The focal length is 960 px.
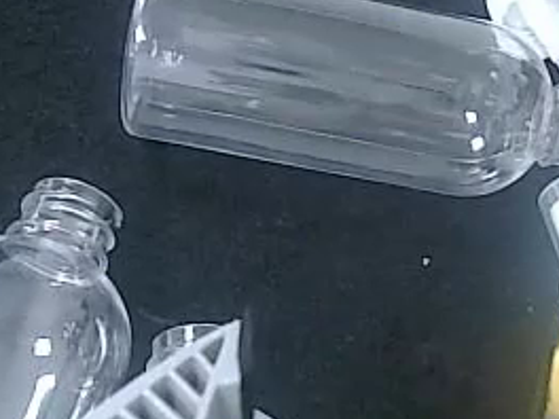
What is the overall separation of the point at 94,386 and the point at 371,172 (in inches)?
3.41

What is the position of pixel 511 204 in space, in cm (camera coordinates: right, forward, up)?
(5.9, 24.3, 0.1)

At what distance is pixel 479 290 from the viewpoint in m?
0.229

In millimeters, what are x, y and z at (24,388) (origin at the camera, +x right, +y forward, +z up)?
(-46, 178, -32)

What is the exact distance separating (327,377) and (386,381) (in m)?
0.013

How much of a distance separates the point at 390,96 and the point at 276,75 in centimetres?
2.7

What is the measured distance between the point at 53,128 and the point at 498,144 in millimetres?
109

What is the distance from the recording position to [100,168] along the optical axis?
0.780 feet

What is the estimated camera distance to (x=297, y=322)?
0.720 ft

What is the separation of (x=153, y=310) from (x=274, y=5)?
0.074 metres

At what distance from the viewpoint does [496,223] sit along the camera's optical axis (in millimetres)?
240

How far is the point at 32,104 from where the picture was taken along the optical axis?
24.6cm

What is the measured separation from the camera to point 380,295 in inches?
8.88

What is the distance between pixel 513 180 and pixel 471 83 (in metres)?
0.029

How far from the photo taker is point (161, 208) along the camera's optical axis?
0.764 feet

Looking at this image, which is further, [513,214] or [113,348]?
[513,214]

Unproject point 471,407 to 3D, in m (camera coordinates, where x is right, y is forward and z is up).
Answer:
(0.043, 0.212, -0.044)

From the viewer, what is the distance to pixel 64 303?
0.185 meters

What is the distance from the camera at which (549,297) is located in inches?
9.02

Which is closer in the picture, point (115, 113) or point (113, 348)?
point (113, 348)
